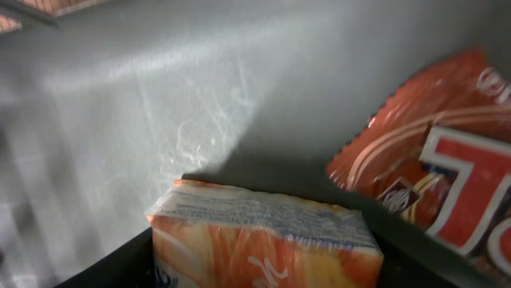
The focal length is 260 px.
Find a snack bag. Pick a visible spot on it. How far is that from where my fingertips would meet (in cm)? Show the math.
Where the fingertips would meet: at (254, 236), depth ≈ 9.5 cm
Snack bag: at (240, 238), depth ≈ 6.9 cm
Forward = object depth - fingertip depth = 6.9 - 9.5 = -2.6 cm
Right of the fingertips ≈ -0.3 cm
Down from the fingertips ≈ -0.9 cm
Straight-line distance = √(forward² + right² + down²) = √((-2.6)² + (-0.3)² + (-0.9)²) = 2.8 cm
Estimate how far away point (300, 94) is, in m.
0.087
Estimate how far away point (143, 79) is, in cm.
9.5
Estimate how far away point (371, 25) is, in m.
0.079
